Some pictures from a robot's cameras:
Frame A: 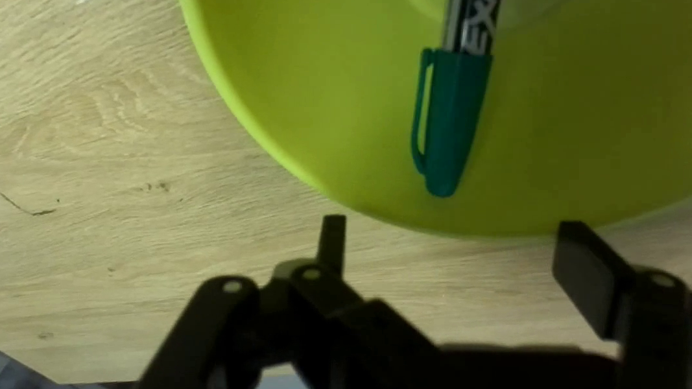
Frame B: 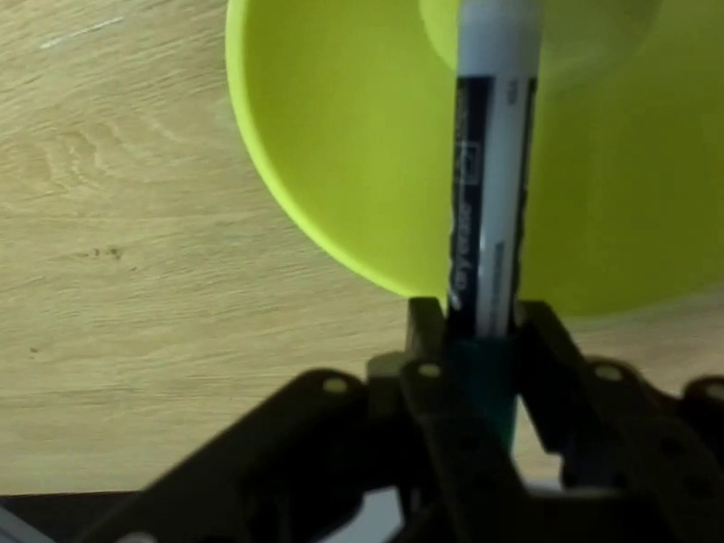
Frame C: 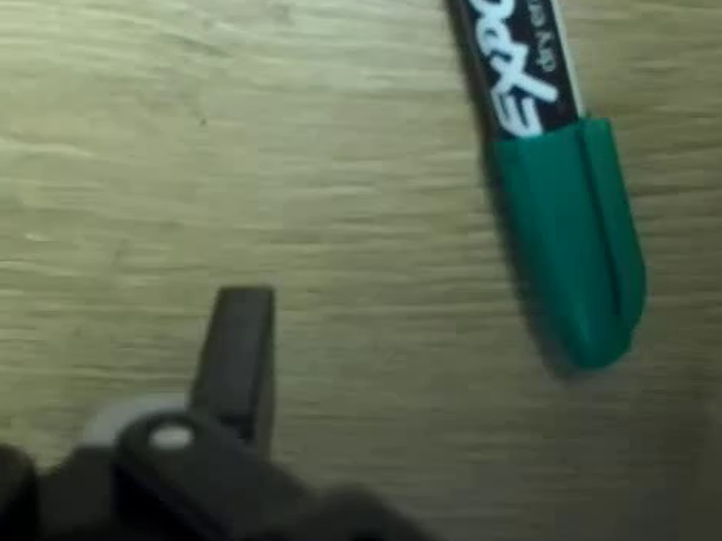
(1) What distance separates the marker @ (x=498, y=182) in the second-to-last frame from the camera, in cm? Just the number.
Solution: 14.4
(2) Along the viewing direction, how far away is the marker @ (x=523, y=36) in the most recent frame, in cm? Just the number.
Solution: 21.7
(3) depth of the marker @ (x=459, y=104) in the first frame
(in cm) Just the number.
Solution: 14.9
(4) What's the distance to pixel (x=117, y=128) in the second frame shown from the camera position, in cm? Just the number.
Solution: 29.6
